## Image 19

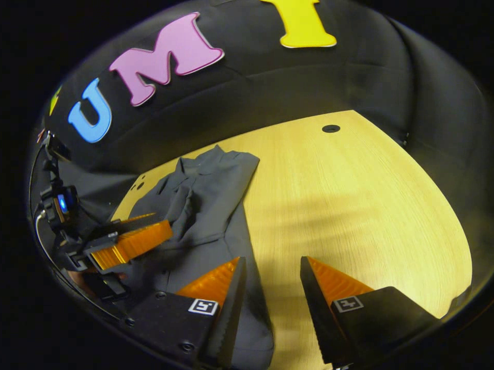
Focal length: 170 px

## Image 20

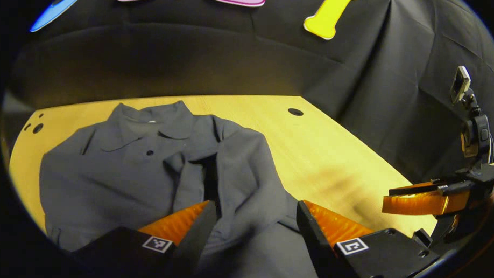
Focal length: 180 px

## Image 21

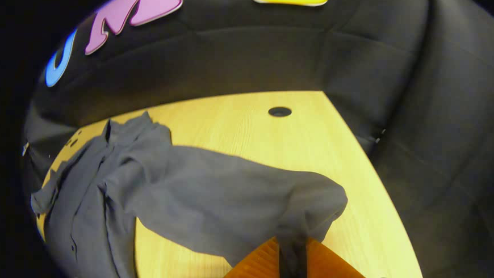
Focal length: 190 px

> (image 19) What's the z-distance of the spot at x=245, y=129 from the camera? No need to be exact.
Somewhere near 568mm.
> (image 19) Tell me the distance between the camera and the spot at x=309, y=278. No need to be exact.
101mm.
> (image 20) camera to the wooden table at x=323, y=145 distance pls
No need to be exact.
Looks like 427mm.
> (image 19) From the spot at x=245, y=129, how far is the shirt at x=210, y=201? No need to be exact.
approx 372mm
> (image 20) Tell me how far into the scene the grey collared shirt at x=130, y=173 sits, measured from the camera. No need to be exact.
Its depth is about 234mm.
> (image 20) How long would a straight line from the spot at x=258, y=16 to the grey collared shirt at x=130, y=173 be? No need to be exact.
They're about 479mm apart.
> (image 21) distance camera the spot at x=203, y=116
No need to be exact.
The spot at x=203, y=116 sits about 419mm away.
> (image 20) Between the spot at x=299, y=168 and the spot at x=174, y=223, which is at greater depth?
Farther: the spot at x=299, y=168
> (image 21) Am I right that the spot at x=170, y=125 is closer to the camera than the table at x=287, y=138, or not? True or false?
False
